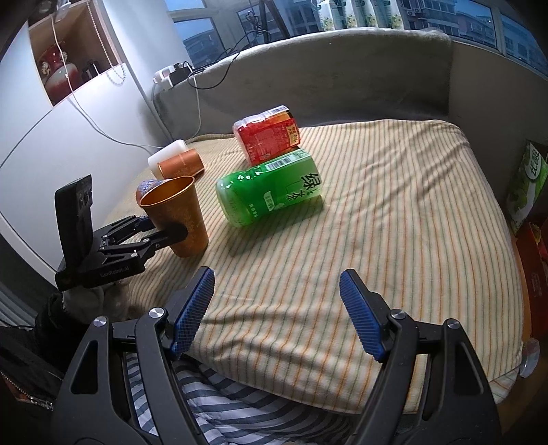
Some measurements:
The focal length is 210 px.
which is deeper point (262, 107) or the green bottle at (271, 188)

point (262, 107)

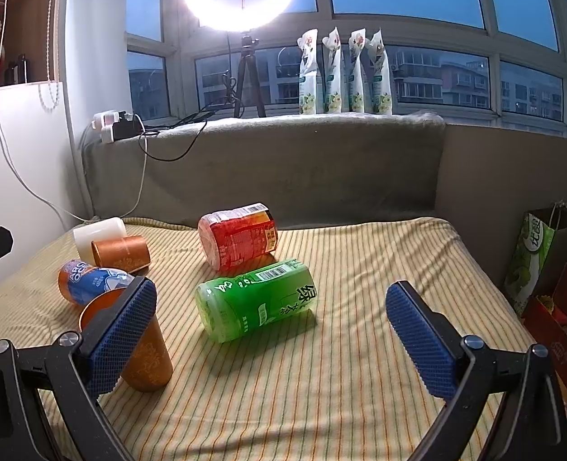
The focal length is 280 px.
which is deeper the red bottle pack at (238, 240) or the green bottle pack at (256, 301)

the red bottle pack

